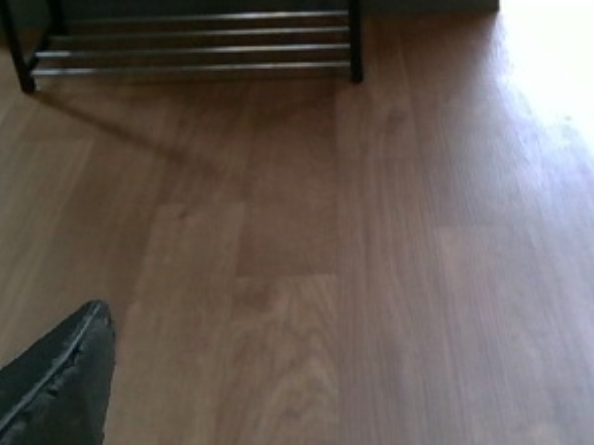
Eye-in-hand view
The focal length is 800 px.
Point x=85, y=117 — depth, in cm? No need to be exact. 114
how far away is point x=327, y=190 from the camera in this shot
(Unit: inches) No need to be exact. 38
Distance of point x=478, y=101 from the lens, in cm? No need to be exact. 110
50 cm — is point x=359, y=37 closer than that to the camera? Nope
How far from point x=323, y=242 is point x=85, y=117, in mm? 440
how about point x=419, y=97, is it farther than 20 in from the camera Yep
